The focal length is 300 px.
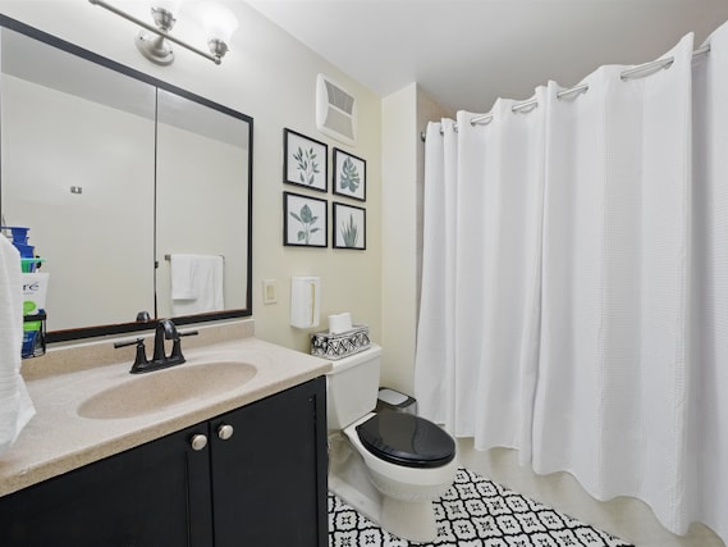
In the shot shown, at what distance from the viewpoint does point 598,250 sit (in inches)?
45.6

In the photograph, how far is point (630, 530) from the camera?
1214mm

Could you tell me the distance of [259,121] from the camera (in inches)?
52.8

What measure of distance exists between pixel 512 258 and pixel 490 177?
419 millimetres

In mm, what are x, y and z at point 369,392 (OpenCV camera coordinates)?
(29, 573, 1467)

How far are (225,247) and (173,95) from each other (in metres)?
0.56

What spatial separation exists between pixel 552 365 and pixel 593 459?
1.24 feet

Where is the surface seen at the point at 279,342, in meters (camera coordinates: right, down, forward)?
(-0.38, 0.32, 1.41)

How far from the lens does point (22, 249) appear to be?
830mm

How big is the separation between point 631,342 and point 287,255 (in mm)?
1476

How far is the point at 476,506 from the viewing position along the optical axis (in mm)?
1421

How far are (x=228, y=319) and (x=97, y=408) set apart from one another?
19.6 inches

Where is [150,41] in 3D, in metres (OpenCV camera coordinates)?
(-0.70, -0.76, 1.04)

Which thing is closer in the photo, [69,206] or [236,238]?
[69,206]

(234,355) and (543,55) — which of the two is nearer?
(234,355)

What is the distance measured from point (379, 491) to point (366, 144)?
5.96 ft

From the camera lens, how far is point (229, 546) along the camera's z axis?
29.8 inches

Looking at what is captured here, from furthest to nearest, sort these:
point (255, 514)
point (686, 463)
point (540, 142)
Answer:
point (540, 142), point (686, 463), point (255, 514)

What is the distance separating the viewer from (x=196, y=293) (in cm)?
117

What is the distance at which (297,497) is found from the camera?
90 centimetres

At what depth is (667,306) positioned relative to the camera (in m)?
1.03

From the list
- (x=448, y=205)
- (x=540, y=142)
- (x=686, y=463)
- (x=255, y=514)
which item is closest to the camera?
(x=255, y=514)

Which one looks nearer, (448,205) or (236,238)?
(236,238)
